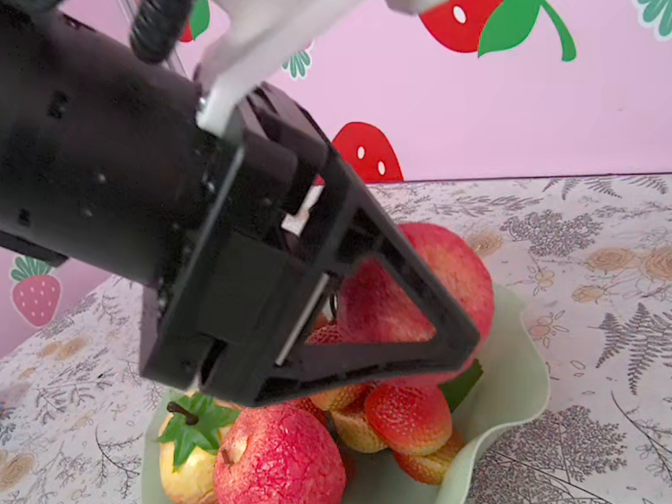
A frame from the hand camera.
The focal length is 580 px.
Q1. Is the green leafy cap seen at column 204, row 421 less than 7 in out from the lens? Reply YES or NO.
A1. NO.

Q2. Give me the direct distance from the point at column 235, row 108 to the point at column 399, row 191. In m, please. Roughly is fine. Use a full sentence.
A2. A string stretched from the point at column 235, row 108 to the point at column 399, row 191 would measure 0.53 m.

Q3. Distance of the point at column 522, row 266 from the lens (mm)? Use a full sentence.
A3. Along the camera's viewing axis, the point at column 522, row 266 is 460 mm out.

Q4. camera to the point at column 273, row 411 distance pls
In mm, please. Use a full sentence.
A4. The camera is separated from the point at column 273, row 411 by 238 mm.

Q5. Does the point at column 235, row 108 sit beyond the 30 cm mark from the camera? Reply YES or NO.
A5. NO.

